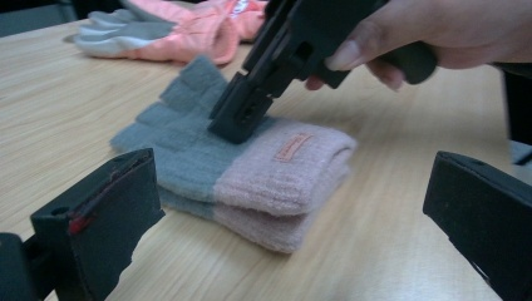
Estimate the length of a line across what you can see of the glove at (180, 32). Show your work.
Physical span ≈ 19.3 cm
Edge pixels: (81, 28), (238, 35)
Span in pixels = √((238 − 81)² + (35 − 28)²) = 157 px
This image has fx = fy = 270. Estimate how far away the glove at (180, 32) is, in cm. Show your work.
Distance from the camera = focal length × physical span / span in pixels = 270 × 19.3 / 157 = 33.2 cm
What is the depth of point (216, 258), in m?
0.141
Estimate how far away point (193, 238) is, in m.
0.150
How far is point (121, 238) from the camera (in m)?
0.070
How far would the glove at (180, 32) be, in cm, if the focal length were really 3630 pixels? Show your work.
Distance from the camera = focal length × physical span / span in pixels = 3630 × 19.3 / 157 = 446.2 cm
